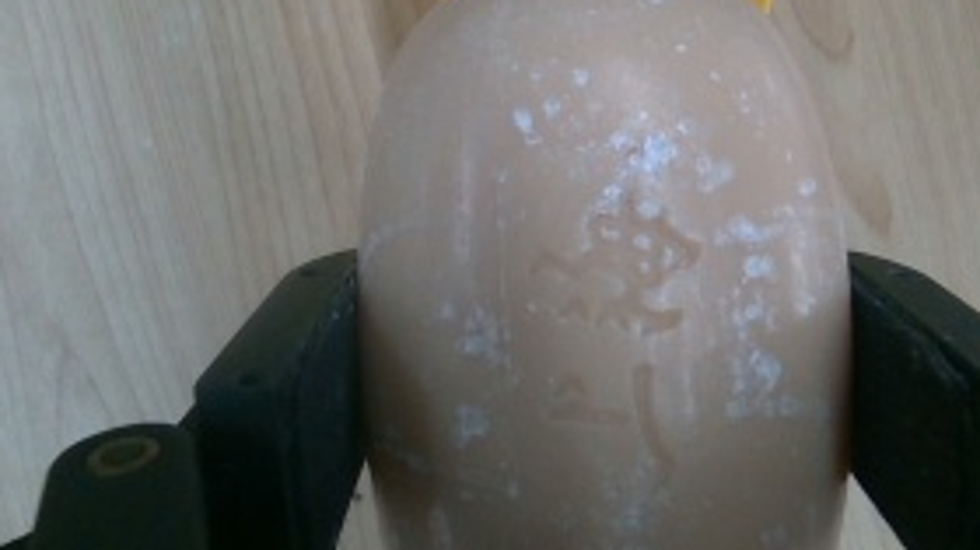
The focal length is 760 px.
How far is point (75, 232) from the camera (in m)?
0.20
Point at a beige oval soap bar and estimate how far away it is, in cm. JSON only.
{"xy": [603, 264], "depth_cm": 7.4}
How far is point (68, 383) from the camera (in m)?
0.20
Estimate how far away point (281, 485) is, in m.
0.07
